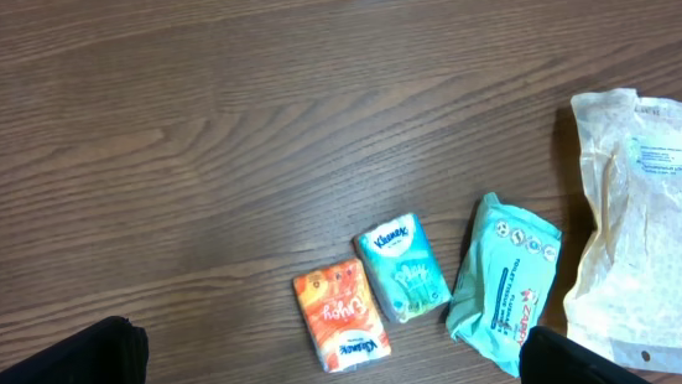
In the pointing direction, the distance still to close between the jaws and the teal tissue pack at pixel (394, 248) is 18.5 cm.
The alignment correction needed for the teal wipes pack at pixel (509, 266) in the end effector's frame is 14.0 cm to the right and 11.3 cm down.
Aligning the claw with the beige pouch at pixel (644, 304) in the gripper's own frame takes 24.7 cm to the right and 13.9 cm down.
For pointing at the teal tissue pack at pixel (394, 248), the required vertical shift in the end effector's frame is down.
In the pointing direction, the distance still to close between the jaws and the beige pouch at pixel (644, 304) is 17.6 cm.
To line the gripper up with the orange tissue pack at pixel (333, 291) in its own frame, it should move 0.2 cm to the right and 11.6 cm down.
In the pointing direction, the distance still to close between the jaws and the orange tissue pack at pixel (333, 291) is 16.3 cm.
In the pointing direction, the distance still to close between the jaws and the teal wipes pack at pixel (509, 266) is 19.0 cm.
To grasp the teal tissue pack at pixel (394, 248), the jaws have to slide right.
